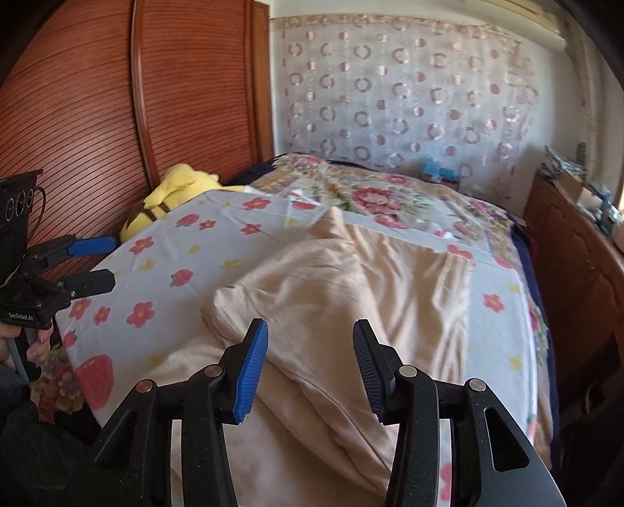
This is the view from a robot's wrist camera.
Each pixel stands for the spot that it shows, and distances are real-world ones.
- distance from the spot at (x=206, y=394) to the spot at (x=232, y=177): 1.33 m.
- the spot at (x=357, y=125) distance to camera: 1.79 m.
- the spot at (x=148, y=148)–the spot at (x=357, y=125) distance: 1.67 m.
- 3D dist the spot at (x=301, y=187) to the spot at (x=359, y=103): 1.14 m.
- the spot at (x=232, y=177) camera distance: 1.22 m.
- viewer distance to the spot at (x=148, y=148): 0.71 m.
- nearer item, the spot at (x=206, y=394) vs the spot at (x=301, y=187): The spot at (x=206, y=394).
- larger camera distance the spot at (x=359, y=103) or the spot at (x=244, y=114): The spot at (x=359, y=103).
